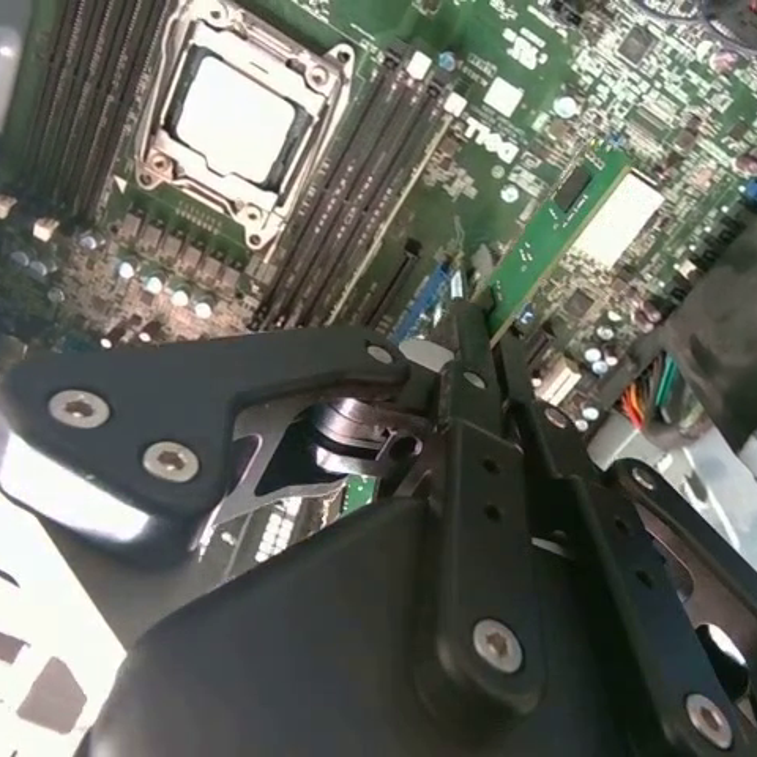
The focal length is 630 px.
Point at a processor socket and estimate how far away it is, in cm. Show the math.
Location: (245, 106)
Endpoints: (151, 93), (324, 155)
Size in pixels = √((324 − 151)² + (155 − 93)²) = 184 px
Actual size ≈ 7.7 cm
Distance from the camera = focal length × actual size / size in pixels = 630 × 7.7 / 184 = 26.4 cm
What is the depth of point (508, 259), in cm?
16.7
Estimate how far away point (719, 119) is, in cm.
27.3
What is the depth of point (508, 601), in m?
0.072
